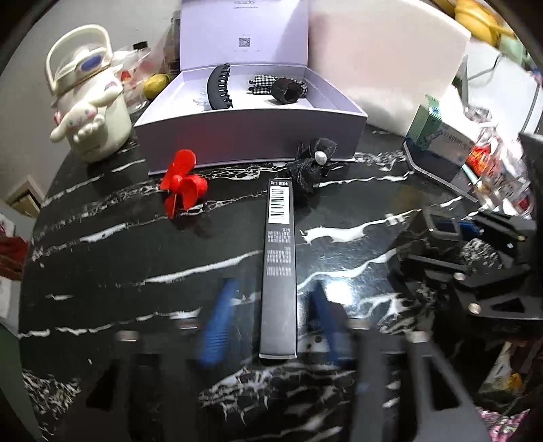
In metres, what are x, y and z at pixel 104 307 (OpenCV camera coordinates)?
(-0.122, 0.057, 0.110)

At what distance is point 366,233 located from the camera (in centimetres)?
16.0

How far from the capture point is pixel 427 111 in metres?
0.20

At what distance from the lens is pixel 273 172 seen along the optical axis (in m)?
0.19

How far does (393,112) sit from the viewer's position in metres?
0.25

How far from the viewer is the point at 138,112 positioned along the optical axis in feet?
0.96

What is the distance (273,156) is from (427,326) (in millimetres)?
207

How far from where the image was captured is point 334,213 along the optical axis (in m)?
0.17

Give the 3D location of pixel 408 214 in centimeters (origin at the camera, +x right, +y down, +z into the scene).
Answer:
(13.9, -1.6, 17.6)

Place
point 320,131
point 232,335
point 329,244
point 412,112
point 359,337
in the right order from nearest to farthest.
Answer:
point 359,337 → point 232,335 → point 329,244 → point 320,131 → point 412,112

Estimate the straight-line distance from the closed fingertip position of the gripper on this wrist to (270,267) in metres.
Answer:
0.02

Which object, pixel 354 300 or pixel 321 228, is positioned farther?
pixel 321 228

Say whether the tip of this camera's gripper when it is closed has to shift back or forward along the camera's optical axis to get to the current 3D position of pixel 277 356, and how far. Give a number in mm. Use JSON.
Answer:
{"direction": "back", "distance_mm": 42}

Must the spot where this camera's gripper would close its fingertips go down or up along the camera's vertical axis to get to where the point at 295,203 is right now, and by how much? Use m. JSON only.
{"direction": "up", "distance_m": 0.057}

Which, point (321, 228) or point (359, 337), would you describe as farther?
point (321, 228)

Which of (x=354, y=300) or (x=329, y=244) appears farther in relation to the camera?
(x=329, y=244)

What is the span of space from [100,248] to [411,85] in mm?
437

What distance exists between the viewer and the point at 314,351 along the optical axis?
109mm

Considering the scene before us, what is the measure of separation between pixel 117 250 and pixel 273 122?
17.2 cm

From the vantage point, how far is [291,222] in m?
0.13

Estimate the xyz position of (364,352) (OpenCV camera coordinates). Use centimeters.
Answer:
(3.4, 4.4, 6.1)

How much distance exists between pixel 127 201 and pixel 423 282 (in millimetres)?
276

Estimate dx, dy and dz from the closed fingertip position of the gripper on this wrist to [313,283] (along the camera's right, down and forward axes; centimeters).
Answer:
(2.9, 0.1, 0.4)

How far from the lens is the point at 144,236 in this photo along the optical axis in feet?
0.48

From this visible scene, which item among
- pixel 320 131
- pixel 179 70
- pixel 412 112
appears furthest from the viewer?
pixel 179 70

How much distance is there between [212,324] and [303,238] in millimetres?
93

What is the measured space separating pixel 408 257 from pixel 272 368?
0.12m
